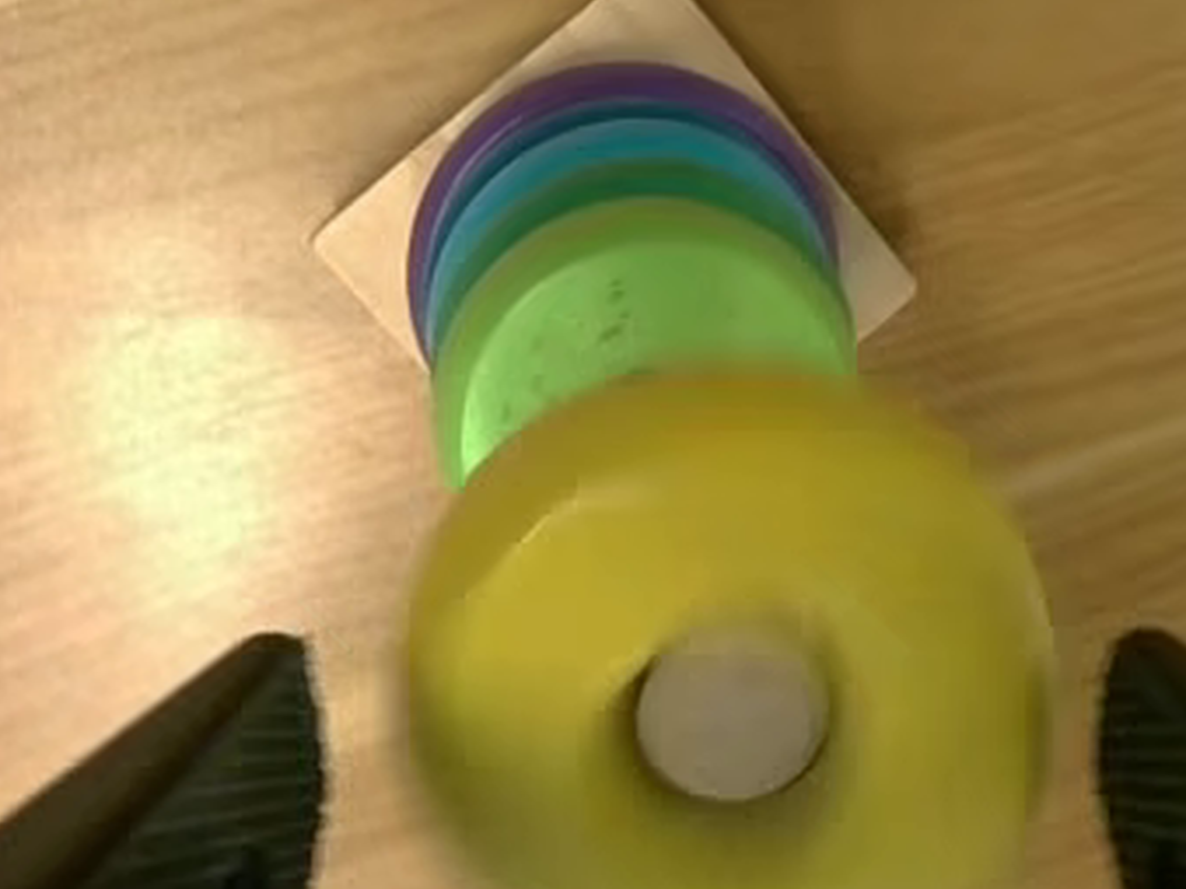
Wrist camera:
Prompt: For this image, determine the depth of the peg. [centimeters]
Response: Looks like 10.0 cm.

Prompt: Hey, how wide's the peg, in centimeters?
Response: My estimate is 1.4 cm.

